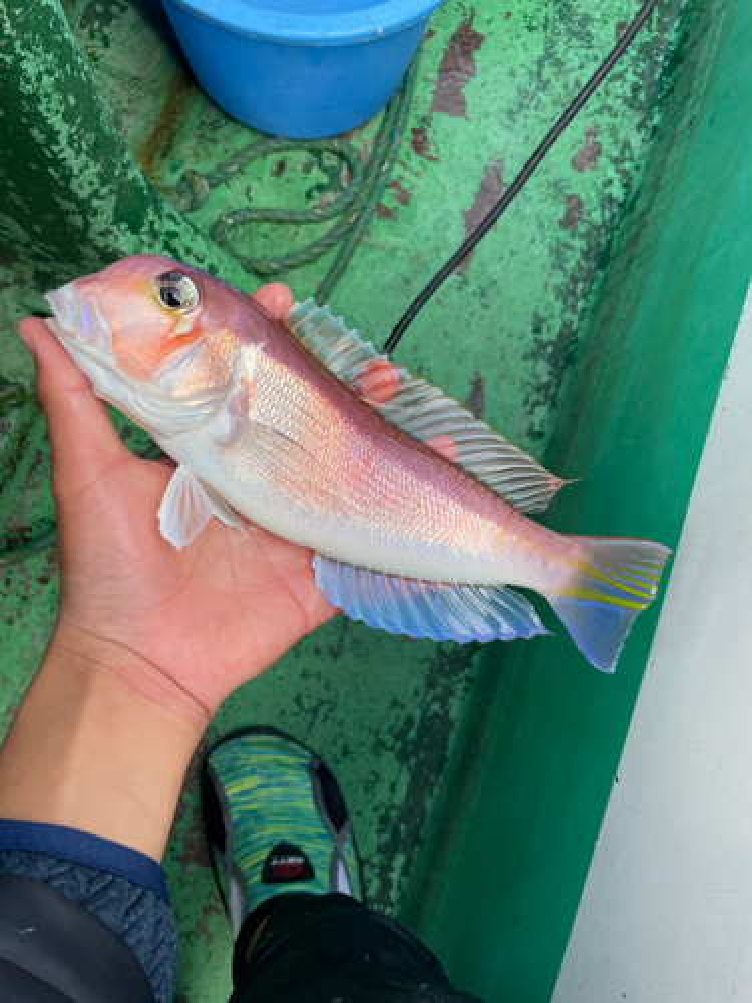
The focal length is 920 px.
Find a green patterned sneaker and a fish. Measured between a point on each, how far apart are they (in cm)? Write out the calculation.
Green patterned sneaker: at (275, 823), depth: about 54.3 cm
Fish: at (341, 460), depth: about 38.6 cm
Gap in the image plane: about 21.2 cm
Depth gap = 54.3 - 38.6 = 15.7 cm
Distance = sqrt(gap in the image plane^2 + depth gap^2) = sqrt(21.2^2 + 15.7^2) = 26.4 cm
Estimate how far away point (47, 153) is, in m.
0.38
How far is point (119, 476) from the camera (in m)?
0.38
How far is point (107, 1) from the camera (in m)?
0.57
